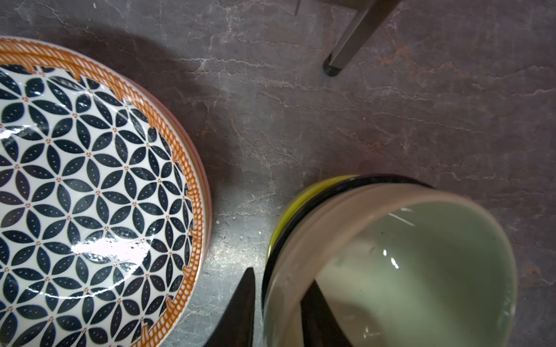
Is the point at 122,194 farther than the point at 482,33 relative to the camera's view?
No

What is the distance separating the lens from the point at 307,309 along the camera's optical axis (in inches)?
2.76

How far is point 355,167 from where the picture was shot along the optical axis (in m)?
0.182

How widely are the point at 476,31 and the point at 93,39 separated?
0.334 meters

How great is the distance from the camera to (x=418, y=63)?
18.0cm

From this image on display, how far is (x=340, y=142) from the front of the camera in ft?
0.586

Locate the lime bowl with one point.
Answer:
(300,201)

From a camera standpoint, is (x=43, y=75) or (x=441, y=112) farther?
(x=441, y=112)

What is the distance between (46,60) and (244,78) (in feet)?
0.393

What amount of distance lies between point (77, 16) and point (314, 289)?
0.795ft

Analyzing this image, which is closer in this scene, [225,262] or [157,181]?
[157,181]

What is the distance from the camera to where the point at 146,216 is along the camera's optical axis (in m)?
0.149

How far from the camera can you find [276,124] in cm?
17.2

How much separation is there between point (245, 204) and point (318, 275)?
0.080m

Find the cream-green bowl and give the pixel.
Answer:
(406, 270)

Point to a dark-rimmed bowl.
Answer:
[331,189]

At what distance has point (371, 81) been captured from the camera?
0.581 ft

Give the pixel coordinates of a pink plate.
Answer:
[206,190]

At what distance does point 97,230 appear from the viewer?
0.146 meters

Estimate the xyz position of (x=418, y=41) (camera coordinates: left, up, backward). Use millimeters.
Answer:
(-132, 109, -178)

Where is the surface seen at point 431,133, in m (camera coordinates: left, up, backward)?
(-0.150, 0.031, -0.186)
